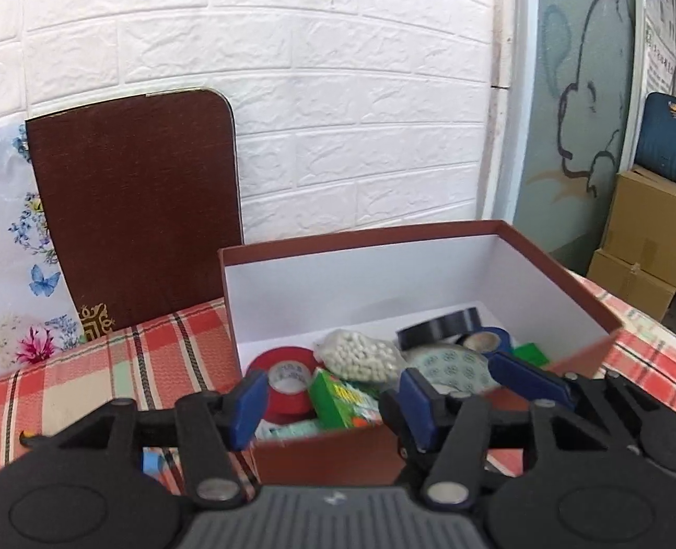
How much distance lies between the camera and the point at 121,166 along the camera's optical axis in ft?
1.045

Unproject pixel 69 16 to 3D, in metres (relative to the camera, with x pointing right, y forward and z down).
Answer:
(-0.246, 0.235, -0.243)

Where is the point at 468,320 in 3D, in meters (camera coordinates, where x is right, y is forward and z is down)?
(0.108, 0.308, 0.037)

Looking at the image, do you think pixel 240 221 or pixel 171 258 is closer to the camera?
pixel 171 258

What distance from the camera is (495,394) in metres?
0.196

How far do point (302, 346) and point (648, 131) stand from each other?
1497 millimetres

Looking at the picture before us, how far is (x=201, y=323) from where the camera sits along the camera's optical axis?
1.243 feet

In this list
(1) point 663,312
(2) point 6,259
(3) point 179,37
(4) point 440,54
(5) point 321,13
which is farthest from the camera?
(1) point 663,312

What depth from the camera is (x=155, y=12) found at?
28.5cm

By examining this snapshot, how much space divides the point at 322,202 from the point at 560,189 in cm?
71.4

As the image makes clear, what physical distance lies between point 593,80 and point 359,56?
0.786m

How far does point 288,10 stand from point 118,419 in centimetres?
43.3

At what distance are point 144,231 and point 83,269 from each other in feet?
0.249

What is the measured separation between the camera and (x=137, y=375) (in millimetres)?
313

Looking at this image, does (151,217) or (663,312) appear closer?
(151,217)

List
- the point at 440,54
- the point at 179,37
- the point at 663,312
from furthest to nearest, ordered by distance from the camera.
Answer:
the point at 663,312, the point at 440,54, the point at 179,37

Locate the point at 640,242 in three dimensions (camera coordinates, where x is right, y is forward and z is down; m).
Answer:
(0.945, 0.947, -0.108)

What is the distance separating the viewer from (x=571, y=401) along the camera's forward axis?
0.154 meters

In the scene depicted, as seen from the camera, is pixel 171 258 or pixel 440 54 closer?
pixel 171 258

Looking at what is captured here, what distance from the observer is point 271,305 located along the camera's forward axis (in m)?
0.335

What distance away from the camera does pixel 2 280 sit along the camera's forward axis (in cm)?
27.5

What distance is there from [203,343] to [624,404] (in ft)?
1.113

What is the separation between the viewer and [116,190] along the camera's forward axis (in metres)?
0.323
